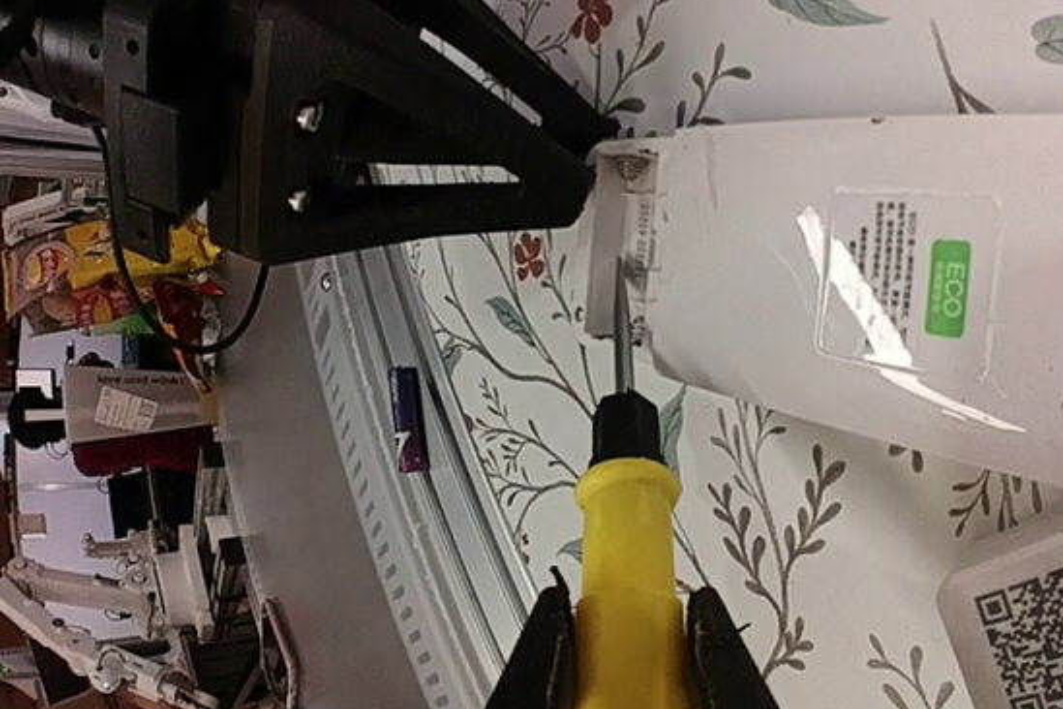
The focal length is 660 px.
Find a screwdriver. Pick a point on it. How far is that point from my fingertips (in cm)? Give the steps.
Where the fingertips would meet: at (631, 614), depth ≈ 9.3 cm
Screwdriver: at (630, 613), depth ≈ 8.5 cm
Forward = object depth − fingertip depth = 8.5 − 9.3 = -0.8 cm
Right of the fingertips ≈ 0.0 cm
Down from the fingertips ≈ -0.5 cm
Distance = √(forward² + right² + down²) = √((-0.8)² + 0.0² + (-0.5)²) = 0.9 cm
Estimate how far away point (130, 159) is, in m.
0.11
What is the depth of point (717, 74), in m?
0.15
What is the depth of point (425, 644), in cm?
25.6
